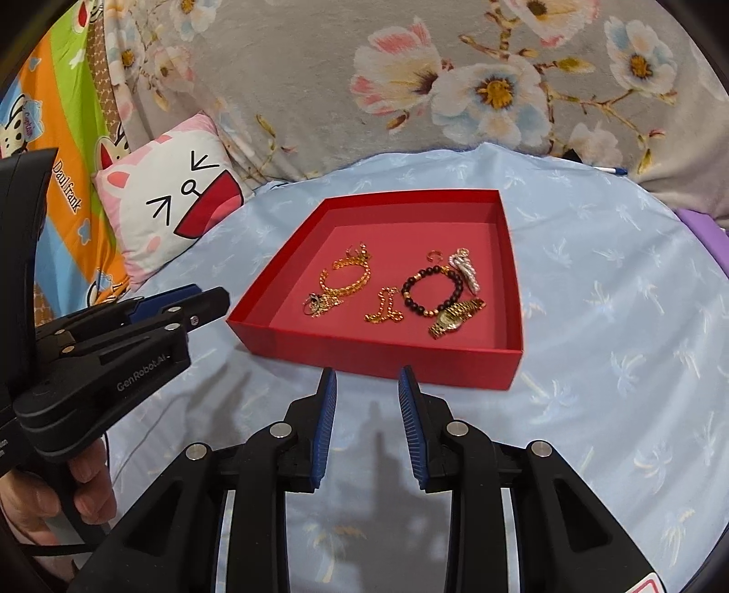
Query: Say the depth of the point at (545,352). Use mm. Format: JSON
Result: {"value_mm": 195}
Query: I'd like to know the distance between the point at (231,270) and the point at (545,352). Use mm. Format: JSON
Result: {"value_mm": 428}
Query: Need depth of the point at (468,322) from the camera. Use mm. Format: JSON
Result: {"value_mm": 236}
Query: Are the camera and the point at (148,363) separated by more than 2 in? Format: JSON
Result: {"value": true}
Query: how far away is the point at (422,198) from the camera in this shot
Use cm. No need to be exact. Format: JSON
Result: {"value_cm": 34}
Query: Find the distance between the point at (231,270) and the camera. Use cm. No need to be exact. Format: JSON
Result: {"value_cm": 41}
